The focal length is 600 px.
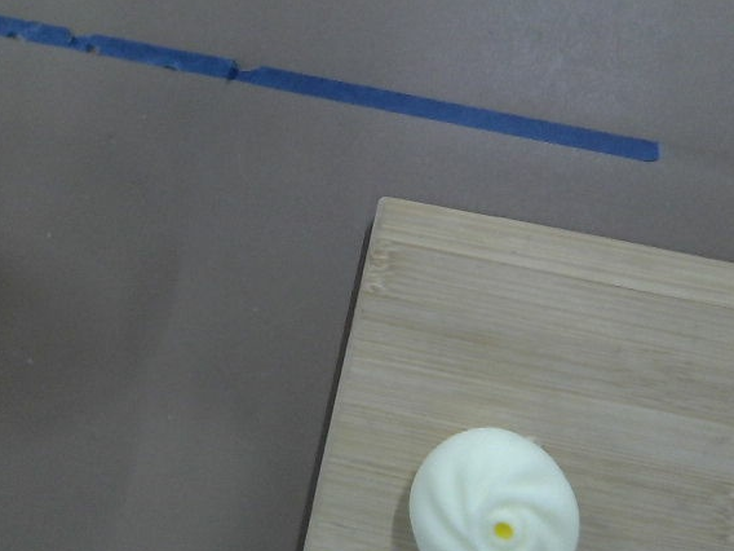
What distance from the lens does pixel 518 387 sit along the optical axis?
9.24 inches

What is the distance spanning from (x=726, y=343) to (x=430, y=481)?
0.134 metres

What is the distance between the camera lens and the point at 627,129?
26.9 centimetres

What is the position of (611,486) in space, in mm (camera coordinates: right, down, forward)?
(95, 82, 227)

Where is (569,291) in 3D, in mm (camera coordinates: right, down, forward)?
(83, 7, 242)

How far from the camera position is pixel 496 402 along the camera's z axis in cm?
23.4

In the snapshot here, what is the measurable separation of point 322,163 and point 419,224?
55 mm

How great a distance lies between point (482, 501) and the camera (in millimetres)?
196

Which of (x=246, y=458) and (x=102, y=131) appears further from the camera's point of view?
(x=102, y=131)

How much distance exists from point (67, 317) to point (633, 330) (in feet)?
0.777

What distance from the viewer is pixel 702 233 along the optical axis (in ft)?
0.849

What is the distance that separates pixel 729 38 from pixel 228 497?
0.305 m

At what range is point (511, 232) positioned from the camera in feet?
0.812

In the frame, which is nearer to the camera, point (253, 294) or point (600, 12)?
point (253, 294)

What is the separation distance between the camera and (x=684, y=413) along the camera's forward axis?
231 mm

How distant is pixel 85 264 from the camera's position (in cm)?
26.4

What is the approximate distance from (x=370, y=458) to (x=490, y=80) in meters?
0.175

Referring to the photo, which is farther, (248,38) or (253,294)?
(248,38)

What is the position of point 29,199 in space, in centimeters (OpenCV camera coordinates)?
(-14.9, -3.3, 26.9)

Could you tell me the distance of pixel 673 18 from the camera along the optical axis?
0.279 m

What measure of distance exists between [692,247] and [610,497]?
0.114 metres
